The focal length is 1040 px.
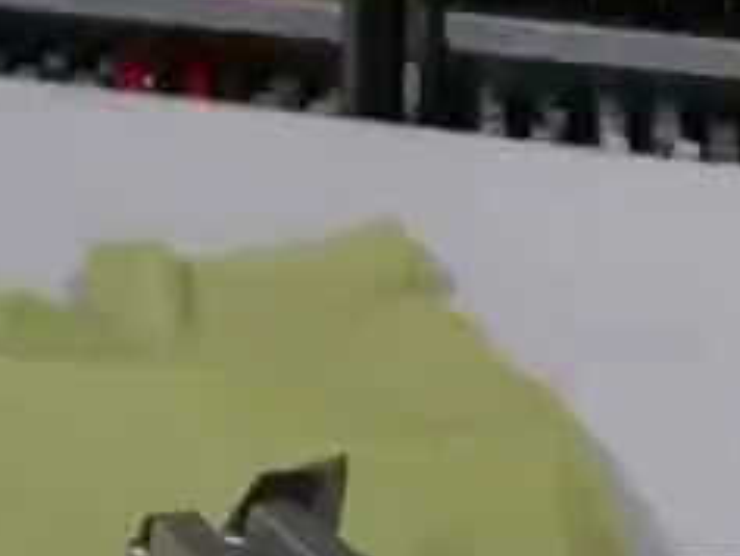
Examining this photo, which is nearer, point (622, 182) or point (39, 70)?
point (622, 182)

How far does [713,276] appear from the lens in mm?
482

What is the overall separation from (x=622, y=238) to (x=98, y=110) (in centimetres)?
32.1

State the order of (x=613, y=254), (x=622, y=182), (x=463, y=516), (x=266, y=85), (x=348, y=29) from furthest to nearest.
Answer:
1. (x=266, y=85)
2. (x=348, y=29)
3. (x=622, y=182)
4. (x=613, y=254)
5. (x=463, y=516)

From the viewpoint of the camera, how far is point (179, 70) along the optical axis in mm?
1280

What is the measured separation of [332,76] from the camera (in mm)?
1353

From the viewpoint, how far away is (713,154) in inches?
46.53

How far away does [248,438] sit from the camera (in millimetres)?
370

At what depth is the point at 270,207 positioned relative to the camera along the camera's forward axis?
535 millimetres

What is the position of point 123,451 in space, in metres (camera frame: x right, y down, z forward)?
(-0.081, 0.058, 0.365)

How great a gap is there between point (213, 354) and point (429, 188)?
18.6cm

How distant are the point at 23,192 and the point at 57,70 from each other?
859mm

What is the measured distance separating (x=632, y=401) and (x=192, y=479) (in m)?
0.17

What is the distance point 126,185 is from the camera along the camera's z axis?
553 millimetres

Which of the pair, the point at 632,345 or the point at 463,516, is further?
the point at 632,345

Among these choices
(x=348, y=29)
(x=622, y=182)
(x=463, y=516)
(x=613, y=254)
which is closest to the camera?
(x=463, y=516)

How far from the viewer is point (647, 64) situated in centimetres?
108.1

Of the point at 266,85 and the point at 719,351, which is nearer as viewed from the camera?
the point at 719,351

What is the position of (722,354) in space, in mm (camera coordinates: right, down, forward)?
(150, 33, 423)

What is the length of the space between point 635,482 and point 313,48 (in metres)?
1.08

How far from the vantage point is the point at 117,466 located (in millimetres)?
359

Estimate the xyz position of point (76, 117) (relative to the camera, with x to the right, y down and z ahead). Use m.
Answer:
(-0.167, -0.094, 0.634)

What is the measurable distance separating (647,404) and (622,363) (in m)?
0.03
